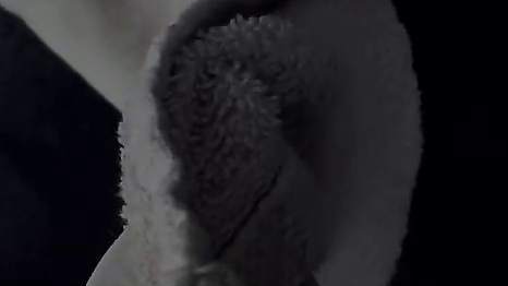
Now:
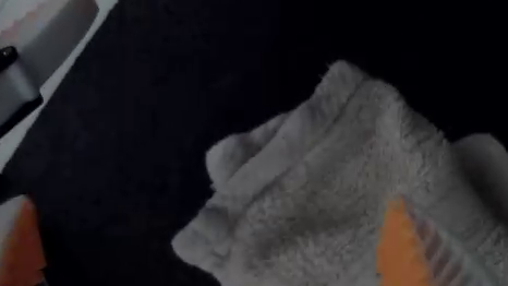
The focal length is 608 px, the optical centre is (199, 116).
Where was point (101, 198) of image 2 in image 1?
out of view
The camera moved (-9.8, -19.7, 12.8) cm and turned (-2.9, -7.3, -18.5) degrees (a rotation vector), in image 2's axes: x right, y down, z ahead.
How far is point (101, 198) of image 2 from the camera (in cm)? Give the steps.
In image 1: out of view, so can't triangulate
Estimated depth ≈ 37.6 cm
